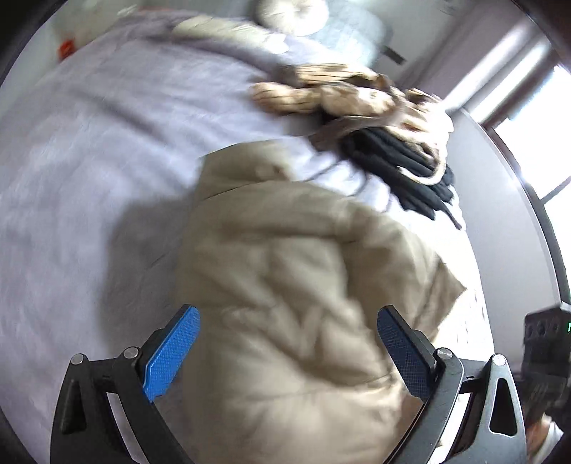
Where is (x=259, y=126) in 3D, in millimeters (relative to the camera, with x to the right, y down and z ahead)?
(-62, -258, 433)

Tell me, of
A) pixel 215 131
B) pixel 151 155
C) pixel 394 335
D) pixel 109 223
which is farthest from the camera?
pixel 215 131

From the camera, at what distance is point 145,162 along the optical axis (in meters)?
0.291

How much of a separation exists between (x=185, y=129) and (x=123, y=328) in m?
0.358

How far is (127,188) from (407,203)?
0.604m

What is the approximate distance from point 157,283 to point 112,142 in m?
0.290

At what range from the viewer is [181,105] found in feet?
1.233

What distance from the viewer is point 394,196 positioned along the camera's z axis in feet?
1.608

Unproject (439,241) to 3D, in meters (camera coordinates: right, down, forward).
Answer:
(0.426, -0.008, 0.512)

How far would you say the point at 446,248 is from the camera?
51.3 centimetres

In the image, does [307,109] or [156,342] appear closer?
[156,342]

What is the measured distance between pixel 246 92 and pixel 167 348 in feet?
2.003

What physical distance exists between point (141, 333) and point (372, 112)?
58.3 cm

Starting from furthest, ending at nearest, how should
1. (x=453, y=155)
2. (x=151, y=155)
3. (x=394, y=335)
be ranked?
(x=453, y=155)
(x=151, y=155)
(x=394, y=335)

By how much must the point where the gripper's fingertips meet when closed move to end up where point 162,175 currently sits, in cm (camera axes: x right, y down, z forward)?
(-19.8, -14.4, 16.7)

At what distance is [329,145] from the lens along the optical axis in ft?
1.511

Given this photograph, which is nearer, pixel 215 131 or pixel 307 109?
pixel 215 131

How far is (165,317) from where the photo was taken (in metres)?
0.219

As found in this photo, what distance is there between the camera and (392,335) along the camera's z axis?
93 millimetres

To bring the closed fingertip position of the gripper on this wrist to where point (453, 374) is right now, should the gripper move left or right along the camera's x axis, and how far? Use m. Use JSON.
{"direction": "right", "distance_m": 0.059}

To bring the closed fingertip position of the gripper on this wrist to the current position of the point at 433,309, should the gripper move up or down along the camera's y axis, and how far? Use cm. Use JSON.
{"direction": "down", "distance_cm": 2.7}

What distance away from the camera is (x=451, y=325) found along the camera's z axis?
0.403 metres

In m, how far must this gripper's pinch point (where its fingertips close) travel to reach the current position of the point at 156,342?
0.079

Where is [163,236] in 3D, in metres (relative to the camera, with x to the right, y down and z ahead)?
(-0.166, -0.010, 0.262)

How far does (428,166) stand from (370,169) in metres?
0.202

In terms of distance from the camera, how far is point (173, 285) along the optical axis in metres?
0.243

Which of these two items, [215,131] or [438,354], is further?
[215,131]
